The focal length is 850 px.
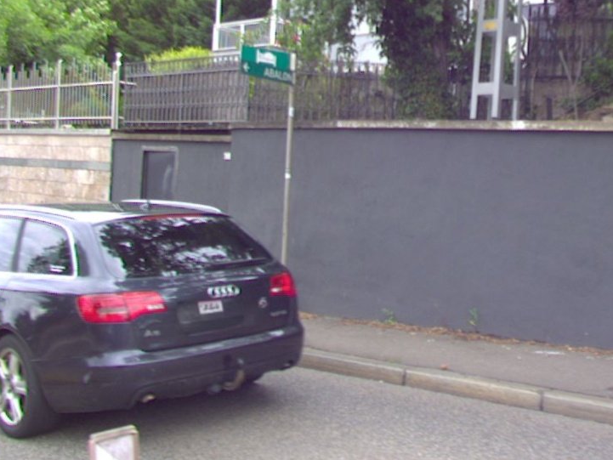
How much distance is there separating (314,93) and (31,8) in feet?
84.7

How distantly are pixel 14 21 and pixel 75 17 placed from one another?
268 centimetres

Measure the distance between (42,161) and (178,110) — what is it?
4207mm

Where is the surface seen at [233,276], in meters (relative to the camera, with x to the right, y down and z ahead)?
(-0.40, 0.26, 5.05)

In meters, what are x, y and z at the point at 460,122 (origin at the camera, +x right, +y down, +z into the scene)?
(1.48, -1.00, 7.96)

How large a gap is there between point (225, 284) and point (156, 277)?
15.2 inches

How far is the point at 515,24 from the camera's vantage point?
8.44 meters

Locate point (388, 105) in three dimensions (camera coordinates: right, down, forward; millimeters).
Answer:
(1235, -1803, 12501)

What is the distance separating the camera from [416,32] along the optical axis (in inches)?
380

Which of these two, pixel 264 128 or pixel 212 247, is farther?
pixel 264 128

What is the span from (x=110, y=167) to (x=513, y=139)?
9207 mm

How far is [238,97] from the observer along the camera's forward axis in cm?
1269

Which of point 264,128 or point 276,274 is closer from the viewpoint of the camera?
point 276,274

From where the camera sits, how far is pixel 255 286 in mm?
5127

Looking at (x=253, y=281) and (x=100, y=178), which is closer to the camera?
(x=253, y=281)

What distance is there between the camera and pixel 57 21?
35954 mm

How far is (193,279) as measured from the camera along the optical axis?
559 cm

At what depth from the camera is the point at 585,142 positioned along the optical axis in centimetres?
695

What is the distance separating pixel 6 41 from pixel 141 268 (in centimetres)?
3041

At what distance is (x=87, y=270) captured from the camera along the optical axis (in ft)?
16.8

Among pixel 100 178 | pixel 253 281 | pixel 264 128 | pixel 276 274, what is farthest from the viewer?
pixel 100 178

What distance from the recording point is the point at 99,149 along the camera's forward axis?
1535cm

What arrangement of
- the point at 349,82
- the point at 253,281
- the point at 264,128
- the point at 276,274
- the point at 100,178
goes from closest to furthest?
the point at 276,274 < the point at 253,281 < the point at 264,128 < the point at 349,82 < the point at 100,178
